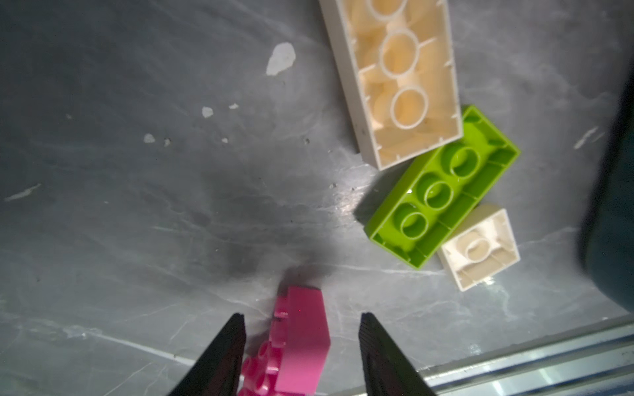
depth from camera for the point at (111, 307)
11.8 centimetres
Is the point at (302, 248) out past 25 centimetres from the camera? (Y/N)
N
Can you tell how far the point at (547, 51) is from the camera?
9.2 centimetres
